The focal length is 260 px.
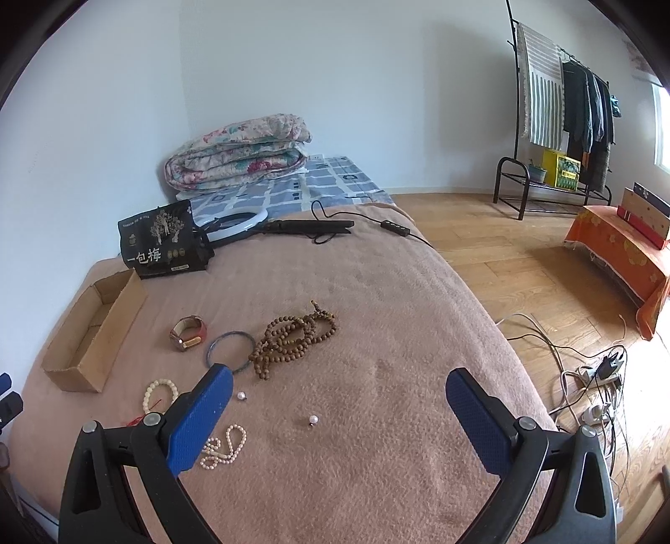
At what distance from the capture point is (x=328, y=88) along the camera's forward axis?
1260 millimetres

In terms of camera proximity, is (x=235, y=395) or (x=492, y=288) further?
(x=492, y=288)

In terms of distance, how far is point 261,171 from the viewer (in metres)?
1.122

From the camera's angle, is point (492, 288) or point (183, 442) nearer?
point (183, 442)

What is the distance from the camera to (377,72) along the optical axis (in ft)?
3.954

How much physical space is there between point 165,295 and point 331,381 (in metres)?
0.381

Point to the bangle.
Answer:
(229, 349)

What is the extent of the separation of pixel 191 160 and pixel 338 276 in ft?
3.593

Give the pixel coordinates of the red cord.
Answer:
(138, 419)

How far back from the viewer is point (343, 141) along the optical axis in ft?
4.930

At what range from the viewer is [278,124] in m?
0.974

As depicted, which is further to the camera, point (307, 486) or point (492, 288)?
point (492, 288)

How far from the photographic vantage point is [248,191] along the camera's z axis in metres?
1.001

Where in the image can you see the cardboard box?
(90, 330)

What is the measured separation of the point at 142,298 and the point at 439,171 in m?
1.946

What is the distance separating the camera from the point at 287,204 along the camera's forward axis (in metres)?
0.783

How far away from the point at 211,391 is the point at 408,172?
1.912m

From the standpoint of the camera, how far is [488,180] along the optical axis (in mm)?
1724

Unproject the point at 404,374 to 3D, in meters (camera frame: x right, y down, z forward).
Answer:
(0.075, 0.093, 0.270)

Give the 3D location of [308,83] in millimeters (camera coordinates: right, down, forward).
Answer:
(-175, -1304, 1227)

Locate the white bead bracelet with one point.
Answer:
(159,391)
